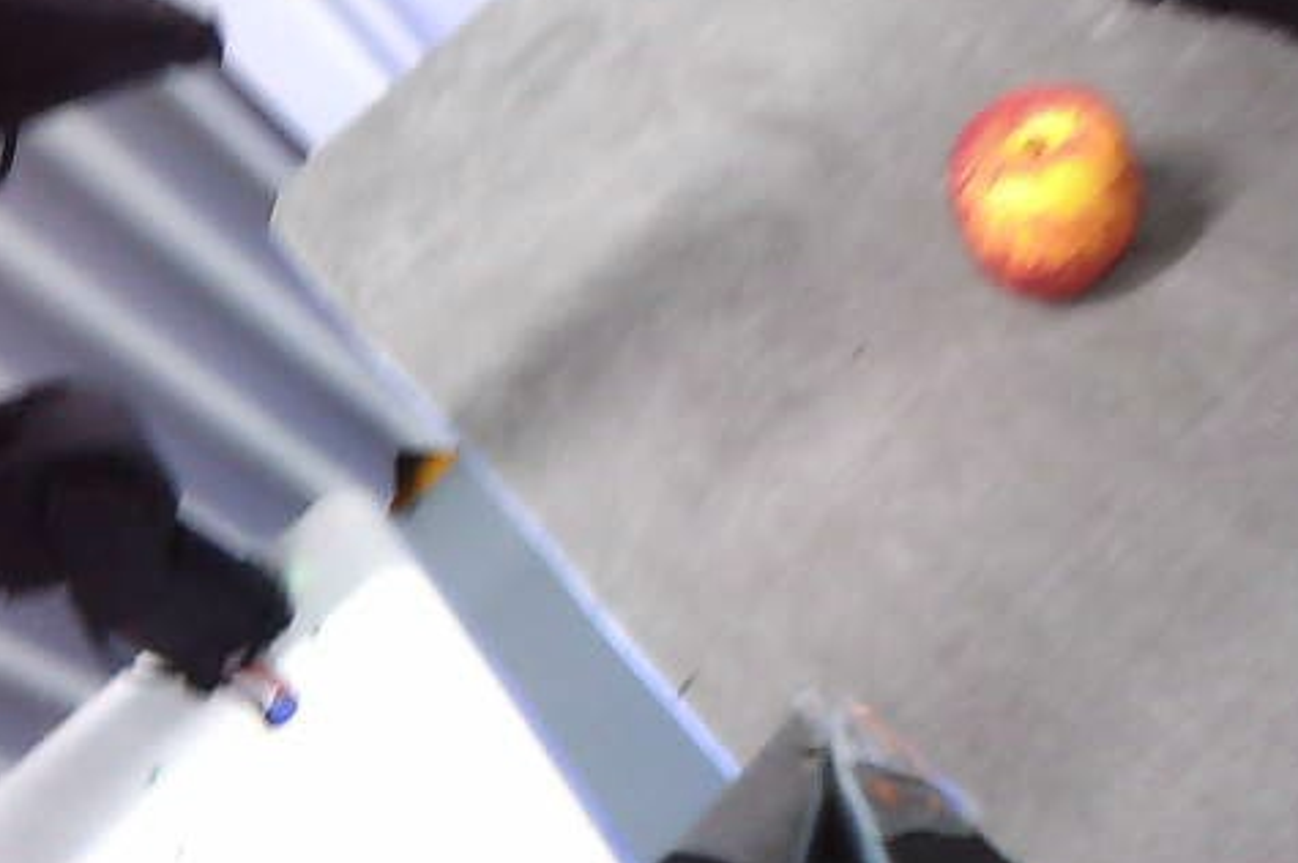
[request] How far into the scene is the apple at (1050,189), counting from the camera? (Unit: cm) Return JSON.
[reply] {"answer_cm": 43.8}
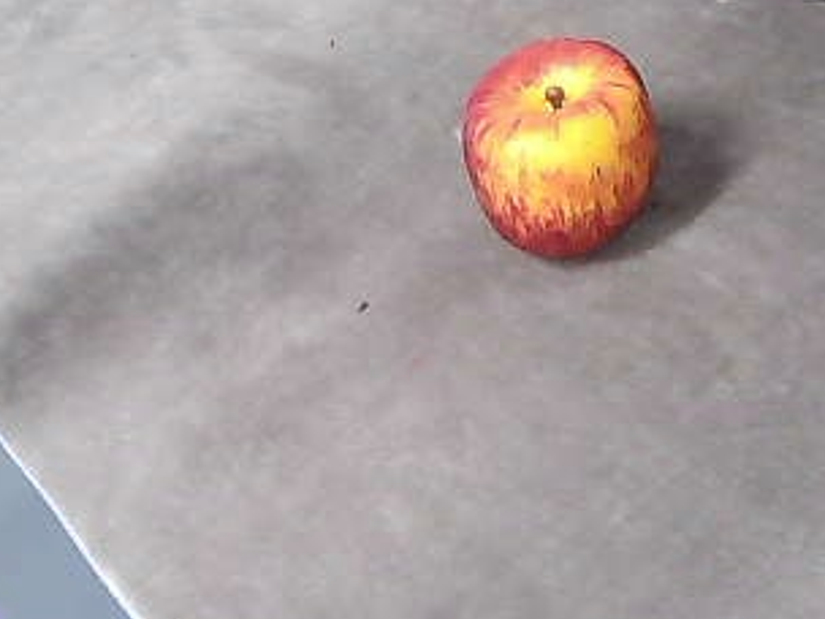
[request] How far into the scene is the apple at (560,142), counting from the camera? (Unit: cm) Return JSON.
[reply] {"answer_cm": 42.8}
